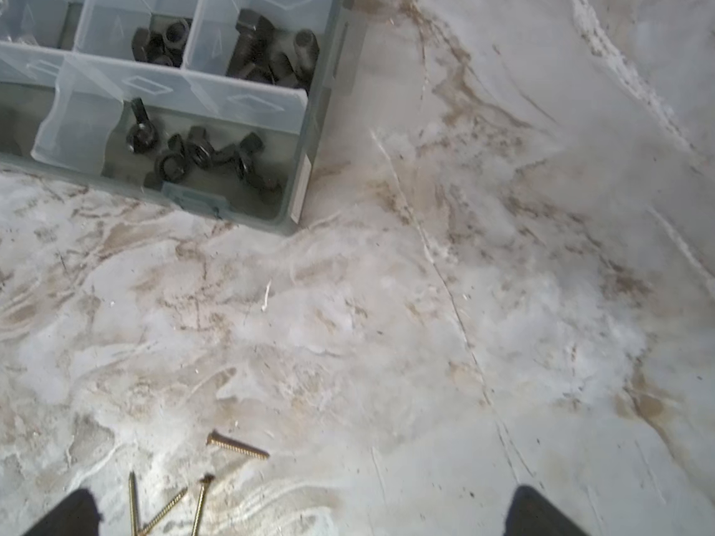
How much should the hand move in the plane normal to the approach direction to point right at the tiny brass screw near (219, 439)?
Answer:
The gripper should go 5.1 cm to the left and 12.0 cm down.
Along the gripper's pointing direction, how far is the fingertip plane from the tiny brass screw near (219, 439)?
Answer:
Approx. 13.0 cm.
